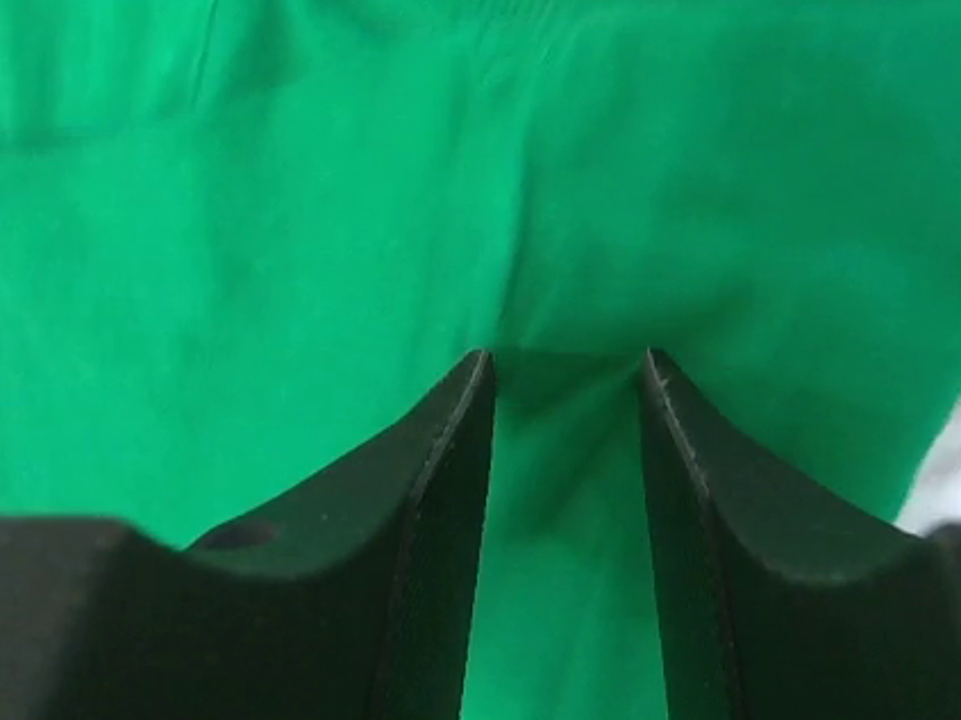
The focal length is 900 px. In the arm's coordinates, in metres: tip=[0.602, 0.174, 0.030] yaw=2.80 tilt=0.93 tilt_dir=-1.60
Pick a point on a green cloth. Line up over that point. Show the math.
Green cloth: pixel (303, 128)
Where the gripper would land: (577, 363)
Offset right in the image ≈ -0.060 m
Offset up in the image ≈ 0.043 m
Image right, in the arm's axes = (cos(yaw), sin(yaw)) = (cos(2.80), sin(2.80)) = (-0.942, 0.335)
Image up, in the arm's axes = (-sin(yaw), cos(yaw)) = (-0.335, -0.942)
Move = offset right * image right + offset up * image up = -0.060 * (-0.942, 0.335) + 0.043 * (-0.335, -0.942) = (0.042, -0.061) m
New position = tip + move = (0.602, 0.174) + (0.042, -0.061) = (0.644, 0.113) m
Length of the move = sqrt(0.042^2 + (-0.061)^2) = 0.074 m
Already lined up (within 0.02 m)? 0.074 >= 0.02, so no
